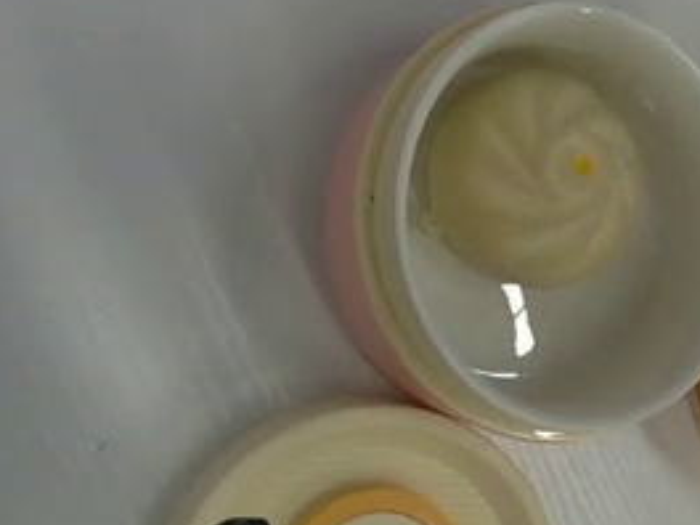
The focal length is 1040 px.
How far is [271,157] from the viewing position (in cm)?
29.5

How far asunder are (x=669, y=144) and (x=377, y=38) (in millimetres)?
87

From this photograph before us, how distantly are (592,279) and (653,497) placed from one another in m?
0.080

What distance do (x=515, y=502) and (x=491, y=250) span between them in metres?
0.076

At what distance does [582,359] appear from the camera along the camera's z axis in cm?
29.9

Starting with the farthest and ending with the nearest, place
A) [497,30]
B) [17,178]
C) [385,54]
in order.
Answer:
1. [385,54]
2. [17,178]
3. [497,30]

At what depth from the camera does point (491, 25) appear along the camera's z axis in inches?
10.09

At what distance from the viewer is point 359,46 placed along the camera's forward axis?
30.5 cm

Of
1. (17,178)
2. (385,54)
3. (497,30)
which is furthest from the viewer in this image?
(385,54)

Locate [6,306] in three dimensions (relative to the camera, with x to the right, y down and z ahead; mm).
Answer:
(-82, 12, 274)

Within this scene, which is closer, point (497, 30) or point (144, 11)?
point (497, 30)

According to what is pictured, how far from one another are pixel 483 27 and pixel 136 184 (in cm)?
9.7

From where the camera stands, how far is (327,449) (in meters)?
0.280

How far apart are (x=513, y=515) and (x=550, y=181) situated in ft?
0.324

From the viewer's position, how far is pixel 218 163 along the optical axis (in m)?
0.291

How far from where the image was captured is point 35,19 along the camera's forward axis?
280 mm

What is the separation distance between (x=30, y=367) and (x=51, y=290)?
0.020 meters

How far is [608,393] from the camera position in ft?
0.911

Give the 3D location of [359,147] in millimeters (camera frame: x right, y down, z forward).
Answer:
(3, -28, 265)

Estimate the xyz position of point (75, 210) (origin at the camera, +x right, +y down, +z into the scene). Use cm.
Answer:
(-6.7, -1.2, 28.0)

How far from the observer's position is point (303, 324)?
0.295 m

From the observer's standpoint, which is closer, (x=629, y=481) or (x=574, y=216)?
(x=574, y=216)

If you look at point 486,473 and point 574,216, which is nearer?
point 574,216
